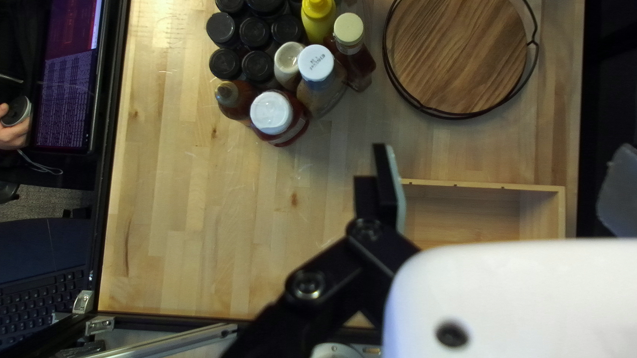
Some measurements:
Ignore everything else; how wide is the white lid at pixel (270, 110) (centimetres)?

I'd estimate 5.5 centimetres.

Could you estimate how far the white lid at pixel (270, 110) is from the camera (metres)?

I'd say 0.494 metres.

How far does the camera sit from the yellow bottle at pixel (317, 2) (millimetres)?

Estimated at 499 millimetres.

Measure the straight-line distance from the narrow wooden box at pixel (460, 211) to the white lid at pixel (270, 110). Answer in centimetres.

Estimated: 34.6 centimetres.

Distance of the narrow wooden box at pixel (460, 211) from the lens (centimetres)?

Roughly 62.7 centimetres.

